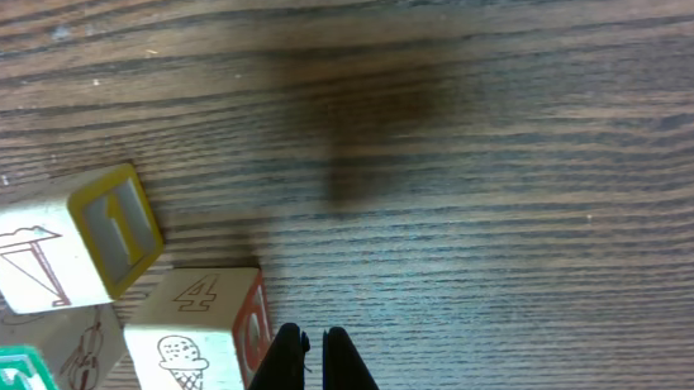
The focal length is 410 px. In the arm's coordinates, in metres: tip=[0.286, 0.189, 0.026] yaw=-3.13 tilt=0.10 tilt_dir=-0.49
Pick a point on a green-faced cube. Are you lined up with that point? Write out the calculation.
Green-faced cube: pixel (33, 362)
Spot straight below the gripper: (334, 269)
Error right in the image ≈ -0.081 m
Error up in the image ≈ -0.018 m
Image right, in the arm's axes = (cos(yaw), sin(yaw)) = (cos(-3.13), sin(-3.13)) = (-1.000, -0.012)
Image up, in the arm's axes = (-sin(yaw), cos(yaw)) = (0.012, -1.000)
Move = error right × image right + error up × image up = -0.081 × (-1.000, -0.012) + (-0.018) × (0.012, -1.000) = (0.081, 0.019) m
Goal = tip + move = (0.286, 0.189) + (0.081, 0.019) = (0.367, 0.208) m
Distance to move = √(0.081² + 0.019²) = 0.083 m
Lined up (within 0.02 m)? 0.083 ≥ 0.02, so no
